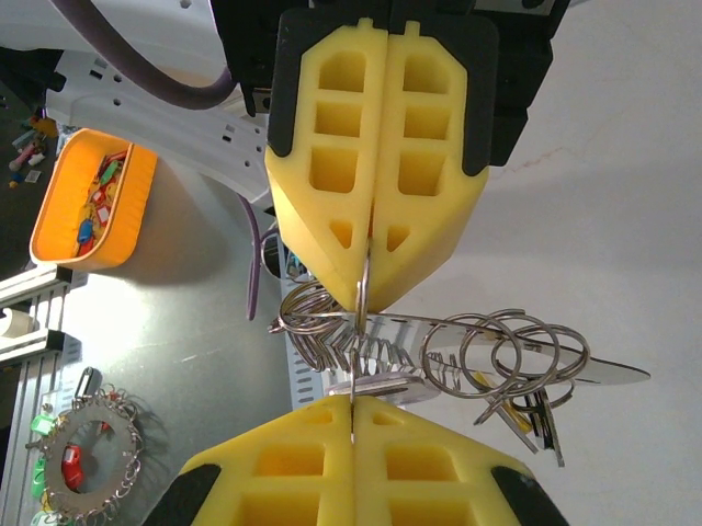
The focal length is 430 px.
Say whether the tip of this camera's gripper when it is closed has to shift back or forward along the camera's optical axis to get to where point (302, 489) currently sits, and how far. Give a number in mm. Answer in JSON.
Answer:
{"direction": "back", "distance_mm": 35}

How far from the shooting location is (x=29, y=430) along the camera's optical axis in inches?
24.19

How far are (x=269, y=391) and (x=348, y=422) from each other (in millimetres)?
451

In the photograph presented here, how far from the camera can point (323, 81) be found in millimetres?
100

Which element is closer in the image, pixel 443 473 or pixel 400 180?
pixel 443 473

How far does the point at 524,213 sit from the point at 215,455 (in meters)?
0.465

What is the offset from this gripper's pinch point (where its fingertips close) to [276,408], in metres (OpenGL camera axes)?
(-0.084, -0.133, -0.398)

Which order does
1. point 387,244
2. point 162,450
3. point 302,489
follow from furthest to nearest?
point 162,450
point 387,244
point 302,489

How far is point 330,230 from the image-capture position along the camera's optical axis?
3.67 inches

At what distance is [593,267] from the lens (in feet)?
1.400

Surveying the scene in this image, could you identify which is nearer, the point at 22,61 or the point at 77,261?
the point at 22,61

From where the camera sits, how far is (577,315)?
0.417 metres

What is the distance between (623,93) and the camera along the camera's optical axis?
1.567ft

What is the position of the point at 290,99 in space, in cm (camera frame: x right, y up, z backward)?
(-1.3, 3.7, -9.8)

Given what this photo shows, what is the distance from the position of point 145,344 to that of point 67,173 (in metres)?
0.338

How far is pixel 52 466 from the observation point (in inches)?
22.09

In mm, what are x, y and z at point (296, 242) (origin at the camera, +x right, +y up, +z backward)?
(-12, 5, -103)

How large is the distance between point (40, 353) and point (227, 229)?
0.344 m

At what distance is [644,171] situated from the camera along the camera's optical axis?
441 mm

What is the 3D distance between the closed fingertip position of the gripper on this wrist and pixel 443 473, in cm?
2.7

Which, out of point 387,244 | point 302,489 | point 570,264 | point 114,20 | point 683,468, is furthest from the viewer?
point 570,264

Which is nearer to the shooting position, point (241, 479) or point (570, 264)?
point (241, 479)

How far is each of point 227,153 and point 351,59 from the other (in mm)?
294

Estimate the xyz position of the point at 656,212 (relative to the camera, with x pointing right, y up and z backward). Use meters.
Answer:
(0.305, 0.051, -0.424)

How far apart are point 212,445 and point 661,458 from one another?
45.0 centimetres

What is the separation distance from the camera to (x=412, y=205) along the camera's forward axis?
0.094m

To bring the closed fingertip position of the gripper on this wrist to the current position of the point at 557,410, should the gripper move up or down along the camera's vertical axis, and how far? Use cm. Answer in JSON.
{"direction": "down", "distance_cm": 10.3}
